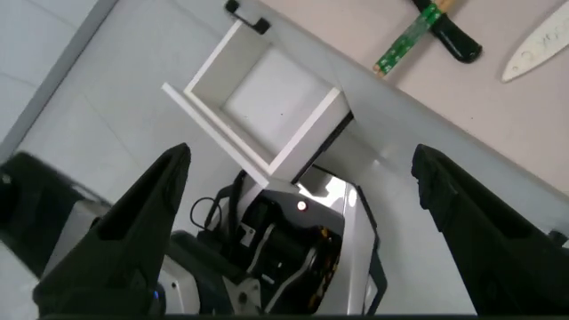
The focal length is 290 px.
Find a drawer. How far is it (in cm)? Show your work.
Location: (268, 108)
Endpoints: (212, 51), (315, 152)
Span in the image = √((315 − 212)² + (152 − 51)²) = 144 px
True span ≈ 35.0 cm
Depth = focal length × true span ÷ span in the image = 290 × 35.0 ÷ 144 = 70.5 cm
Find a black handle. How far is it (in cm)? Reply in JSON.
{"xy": [465, 49], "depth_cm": 24.4}
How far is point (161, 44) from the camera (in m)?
1.39
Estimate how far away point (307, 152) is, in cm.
67.1
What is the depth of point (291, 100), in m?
0.76
